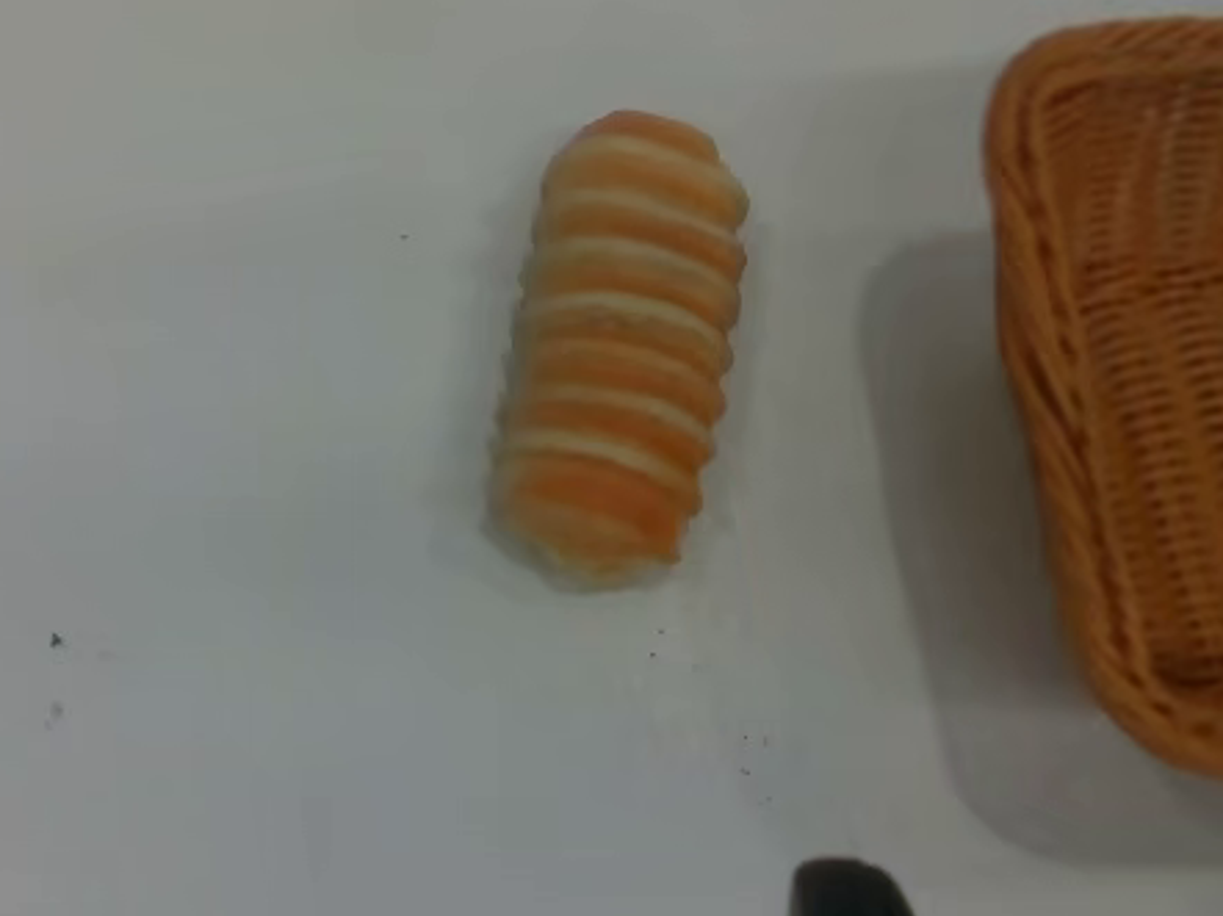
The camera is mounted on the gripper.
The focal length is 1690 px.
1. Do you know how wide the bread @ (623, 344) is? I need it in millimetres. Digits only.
65
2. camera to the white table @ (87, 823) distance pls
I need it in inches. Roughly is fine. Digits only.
18
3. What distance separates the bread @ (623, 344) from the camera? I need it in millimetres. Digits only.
476
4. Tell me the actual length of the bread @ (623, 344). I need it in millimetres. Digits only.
147
